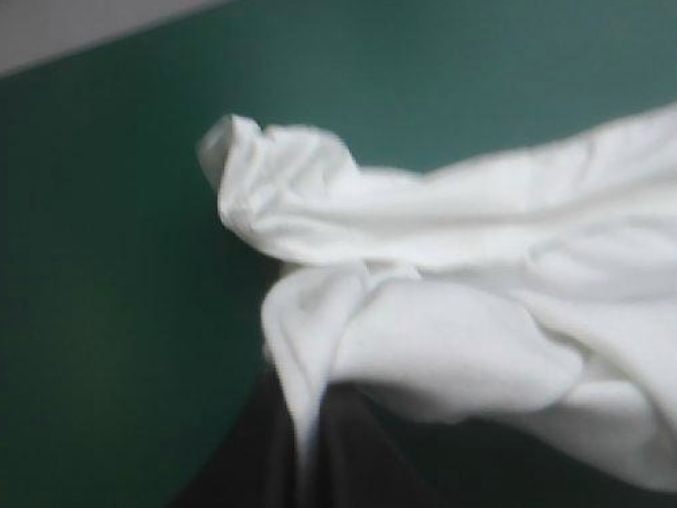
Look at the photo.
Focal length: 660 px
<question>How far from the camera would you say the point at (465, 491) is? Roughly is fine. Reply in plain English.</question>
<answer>From where the picture was taken, the point at (465, 491) is about 39 centimetres away.</answer>
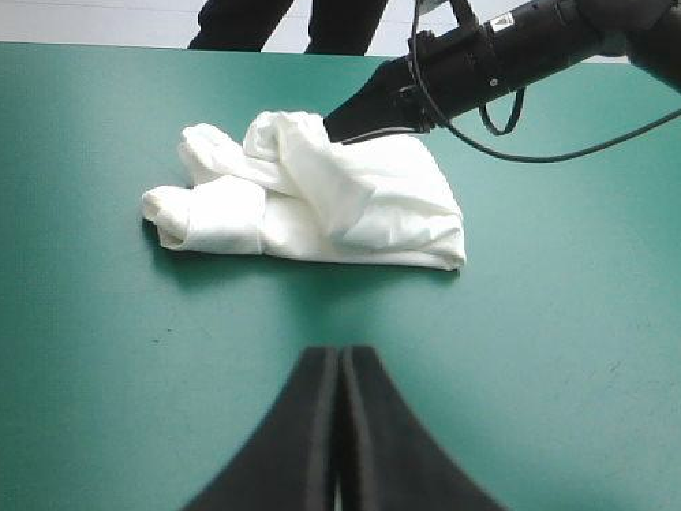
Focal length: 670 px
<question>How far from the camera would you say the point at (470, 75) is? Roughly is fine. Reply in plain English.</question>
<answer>From where the picture was taken, the point at (470, 75) is about 48 centimetres away.</answer>
